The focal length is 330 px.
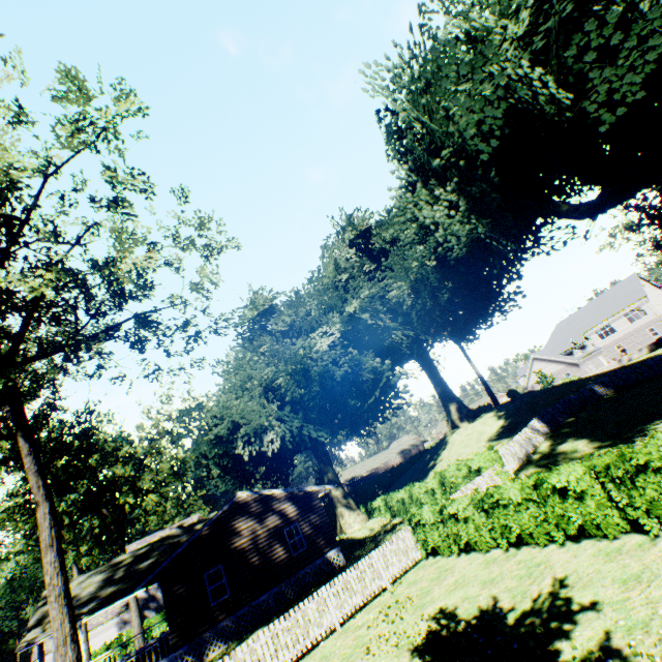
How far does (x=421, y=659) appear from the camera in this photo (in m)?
7.78

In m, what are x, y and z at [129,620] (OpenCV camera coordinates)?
(-26.34, 37.86, 43.34)

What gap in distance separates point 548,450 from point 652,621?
16901mm

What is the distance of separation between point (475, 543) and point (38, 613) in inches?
863

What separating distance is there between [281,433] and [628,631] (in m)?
25.2

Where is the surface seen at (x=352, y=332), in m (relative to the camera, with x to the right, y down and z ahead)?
(1.97, 0.14, 30.81)

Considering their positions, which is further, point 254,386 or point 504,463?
point 254,386

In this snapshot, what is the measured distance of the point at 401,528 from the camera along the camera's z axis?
75.0 feet

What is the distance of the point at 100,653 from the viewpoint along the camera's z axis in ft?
103

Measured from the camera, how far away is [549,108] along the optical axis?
1007 cm

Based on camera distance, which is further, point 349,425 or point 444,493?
point 349,425

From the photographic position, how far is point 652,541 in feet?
24.8

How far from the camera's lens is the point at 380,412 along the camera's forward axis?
31.5 m

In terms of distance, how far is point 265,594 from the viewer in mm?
19031

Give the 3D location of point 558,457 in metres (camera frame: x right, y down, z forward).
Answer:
(12.85, 7.17, 18.73)

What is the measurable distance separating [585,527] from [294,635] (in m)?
9.89

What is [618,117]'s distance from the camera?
52.2 ft

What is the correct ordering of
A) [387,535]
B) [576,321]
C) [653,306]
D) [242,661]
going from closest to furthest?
[242,661]
[387,535]
[653,306]
[576,321]

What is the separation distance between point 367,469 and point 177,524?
33.9 metres

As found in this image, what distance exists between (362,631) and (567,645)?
7.13 meters

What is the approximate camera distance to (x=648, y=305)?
172 ft

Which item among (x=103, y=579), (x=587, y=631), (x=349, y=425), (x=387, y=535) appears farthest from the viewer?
(x=349, y=425)

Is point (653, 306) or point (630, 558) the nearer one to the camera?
point (630, 558)
